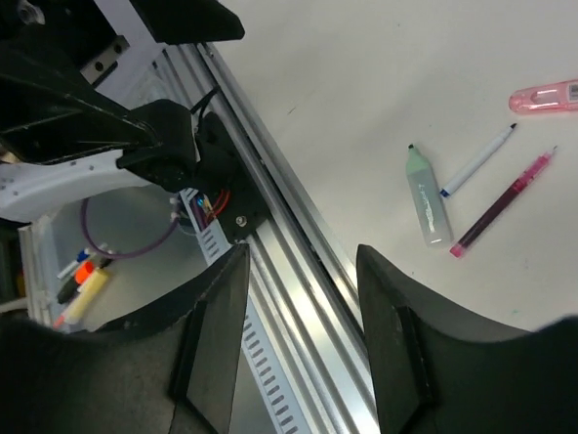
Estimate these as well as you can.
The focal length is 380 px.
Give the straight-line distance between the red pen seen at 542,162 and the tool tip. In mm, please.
266 millimeters

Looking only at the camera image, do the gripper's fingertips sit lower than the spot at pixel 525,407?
no

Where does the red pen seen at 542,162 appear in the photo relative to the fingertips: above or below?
above

